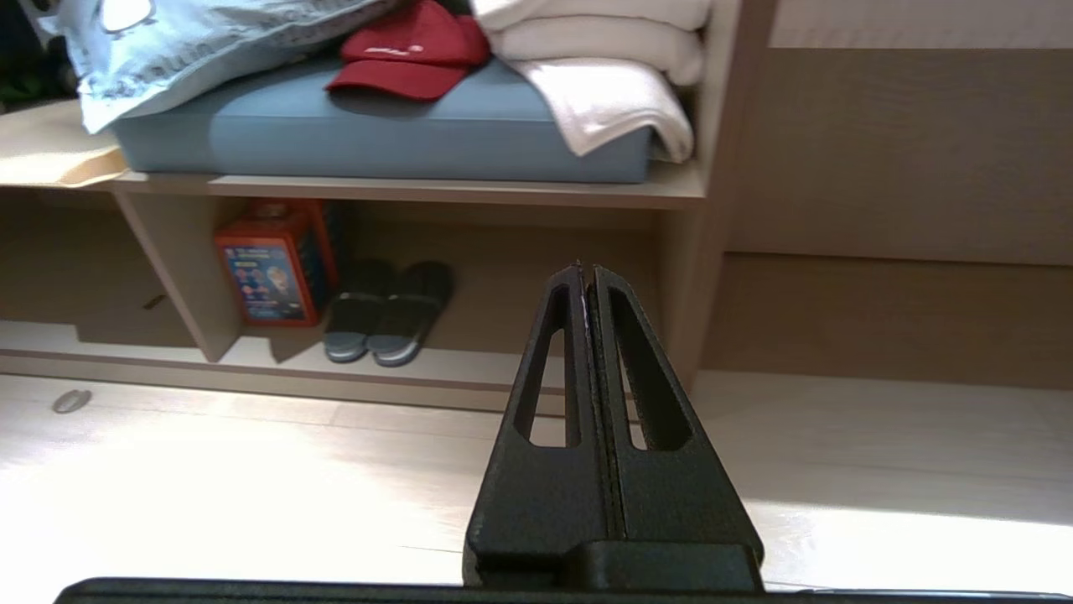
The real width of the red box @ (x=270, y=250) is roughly 0.155 m.
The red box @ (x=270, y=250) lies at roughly 0.929 m from the camera.
